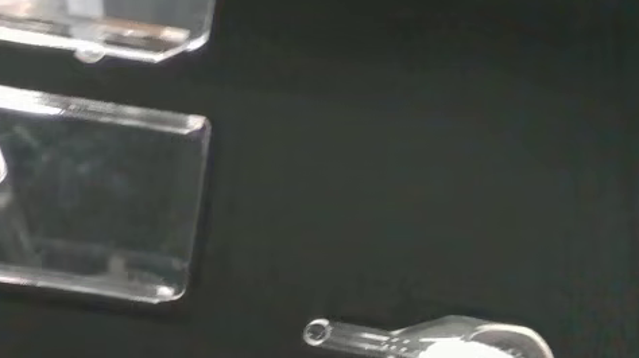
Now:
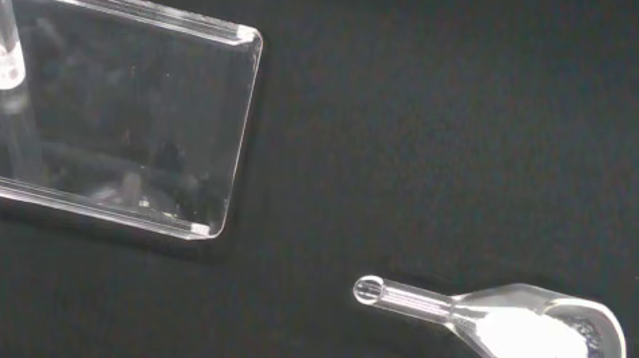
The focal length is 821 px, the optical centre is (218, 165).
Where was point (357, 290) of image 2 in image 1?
[307, 333]
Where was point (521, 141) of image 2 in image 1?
[446, 192]
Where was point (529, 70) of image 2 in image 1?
[448, 129]
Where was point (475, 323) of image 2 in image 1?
[416, 355]
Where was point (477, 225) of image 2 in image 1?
[413, 268]
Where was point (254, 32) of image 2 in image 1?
[203, 120]
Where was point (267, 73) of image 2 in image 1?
[217, 153]
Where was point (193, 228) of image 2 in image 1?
[159, 291]
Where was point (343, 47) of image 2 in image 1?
[282, 125]
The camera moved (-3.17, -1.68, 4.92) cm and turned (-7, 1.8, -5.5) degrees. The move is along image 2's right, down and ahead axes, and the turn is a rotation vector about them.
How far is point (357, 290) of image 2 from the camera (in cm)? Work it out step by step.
Match in image 1: (307, 333)
Lens distortion: small
Corrected for the turn = (307, 333) rotated by (7, -1.8, 5.5) degrees = (268, 237)
Shift in x = 268 − 357 = -89 px
Pixels from centre = 268 − 218 = 50 px
Depth = (focal length × move right − pixels from centre × move ahead) ÷ shift = (821 × (-3.17) − 50 × 4.92) ÷ (-89) = (-2602.57 − 246) ÷ (-89) = -2848.57 ÷ (-89) = 32.0 cm
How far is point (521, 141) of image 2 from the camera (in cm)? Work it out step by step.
Match in image 1: (446, 192)
Lens distortion: small
Corrected for the turn = (446, 192) rotated by (7, -1.8, 5.5) degrees = (420, 112)
Shift in x = 420 − 521 = -101 px
Pixels from centre = 420 − 218 = 202 px
Depth = (focal length × move right − pixels from centre × move ahead) ÷ shift = (821 × (-3.17) − 202 × 4.92) ÷ (-101) = (-2602.57 − 993.84) ÷ (-101) = -3596.41 ÷ (-101) = 35.6 cm
